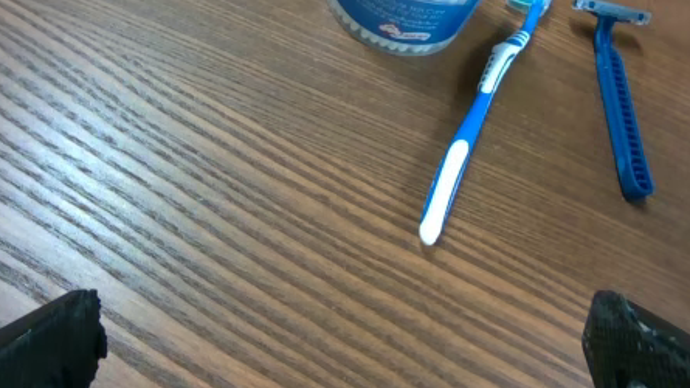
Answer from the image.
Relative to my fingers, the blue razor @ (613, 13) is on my right.
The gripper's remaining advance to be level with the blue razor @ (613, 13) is 20 centimetres.
